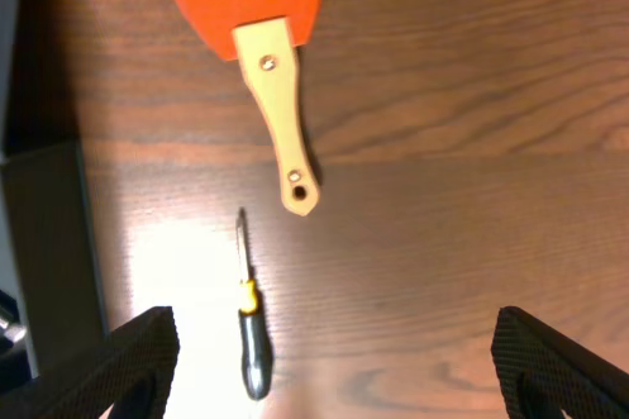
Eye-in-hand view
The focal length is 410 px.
Query: left or right of the jaws: the screwdriver
Result: left
Query: What's the approach distance from the fingertips to the screwdriver? Measure in millimetres.
Result: 161 millimeters
